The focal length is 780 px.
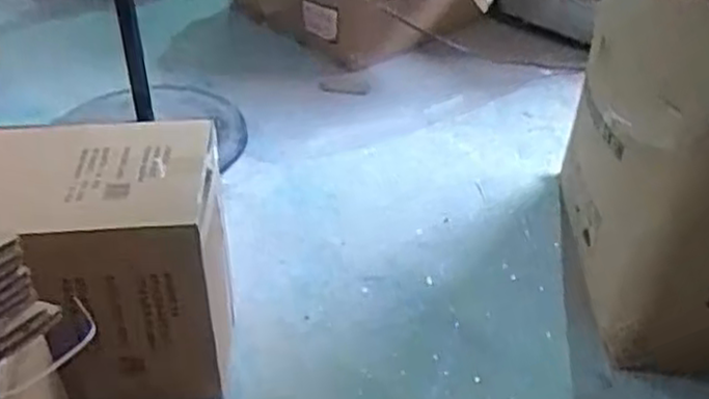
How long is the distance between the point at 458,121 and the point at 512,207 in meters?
0.339

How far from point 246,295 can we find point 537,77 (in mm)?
932

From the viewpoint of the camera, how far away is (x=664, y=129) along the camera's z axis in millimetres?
1024

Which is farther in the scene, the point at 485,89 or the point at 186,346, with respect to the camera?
the point at 485,89

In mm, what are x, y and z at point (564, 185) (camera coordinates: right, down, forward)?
(387, -26, 1418)

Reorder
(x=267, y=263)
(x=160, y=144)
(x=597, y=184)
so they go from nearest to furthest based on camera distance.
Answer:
(x=160, y=144)
(x=597, y=184)
(x=267, y=263)

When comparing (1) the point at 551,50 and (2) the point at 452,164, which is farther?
(1) the point at 551,50

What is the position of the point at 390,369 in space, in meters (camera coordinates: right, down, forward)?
(0.054, 0.250, 1.143)

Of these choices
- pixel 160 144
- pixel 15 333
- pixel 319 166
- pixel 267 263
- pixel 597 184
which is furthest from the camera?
pixel 319 166

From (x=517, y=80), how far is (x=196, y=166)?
1.001m

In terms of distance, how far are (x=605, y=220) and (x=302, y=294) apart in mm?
488

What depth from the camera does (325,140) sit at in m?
1.673

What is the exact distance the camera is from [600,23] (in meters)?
1.118

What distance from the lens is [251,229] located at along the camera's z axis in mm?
1373

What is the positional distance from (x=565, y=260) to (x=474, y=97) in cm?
58.9

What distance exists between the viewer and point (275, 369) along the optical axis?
3.791 ft

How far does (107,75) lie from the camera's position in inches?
64.63

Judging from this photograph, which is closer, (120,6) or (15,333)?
(15,333)

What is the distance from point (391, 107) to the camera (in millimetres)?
1738

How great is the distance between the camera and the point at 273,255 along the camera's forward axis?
1.316 m

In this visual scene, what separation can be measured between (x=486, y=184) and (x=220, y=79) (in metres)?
0.699

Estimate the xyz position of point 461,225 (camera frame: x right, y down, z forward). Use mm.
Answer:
(195, 48, 1405)

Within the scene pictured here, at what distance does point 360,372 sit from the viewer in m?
1.146
